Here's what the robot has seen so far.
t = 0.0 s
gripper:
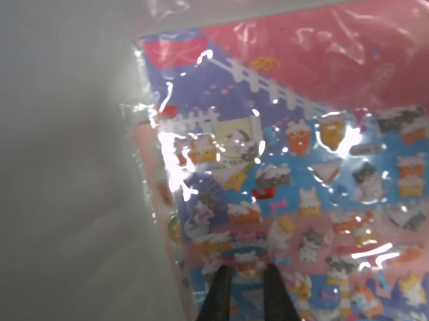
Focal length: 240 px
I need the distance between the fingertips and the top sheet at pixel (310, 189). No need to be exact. 4 cm.
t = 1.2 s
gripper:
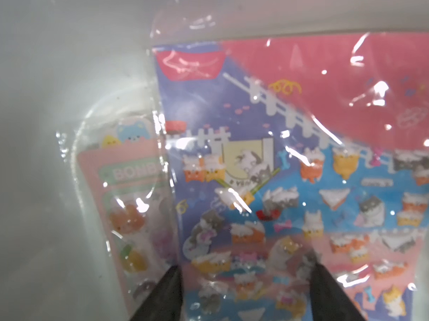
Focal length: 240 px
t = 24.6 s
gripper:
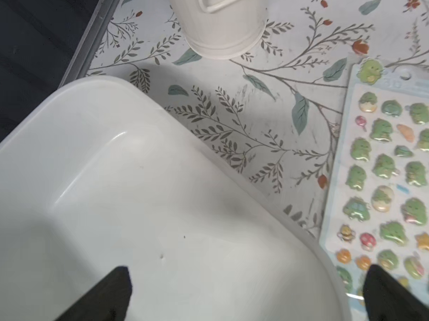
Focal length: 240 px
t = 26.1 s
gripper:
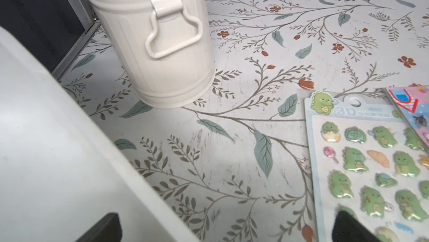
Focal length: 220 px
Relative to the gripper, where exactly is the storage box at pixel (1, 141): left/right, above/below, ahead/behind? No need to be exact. Left by 13 cm, up by 1 cm, forward by 4 cm.
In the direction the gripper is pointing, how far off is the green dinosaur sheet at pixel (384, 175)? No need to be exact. 6 cm.
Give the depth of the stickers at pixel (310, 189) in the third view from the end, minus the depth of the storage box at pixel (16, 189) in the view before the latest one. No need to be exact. -10 cm.
